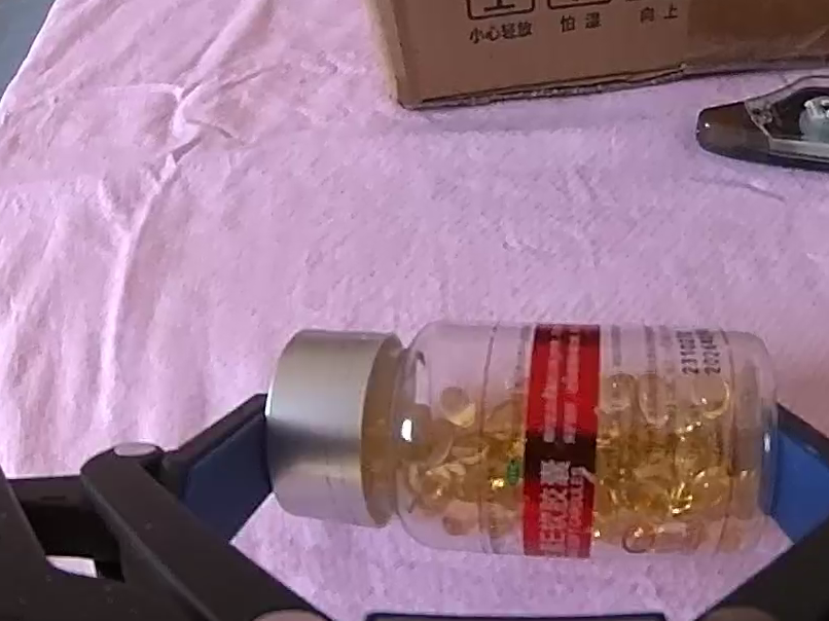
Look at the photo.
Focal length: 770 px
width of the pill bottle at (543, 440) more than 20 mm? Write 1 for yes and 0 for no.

1

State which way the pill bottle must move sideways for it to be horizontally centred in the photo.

Left

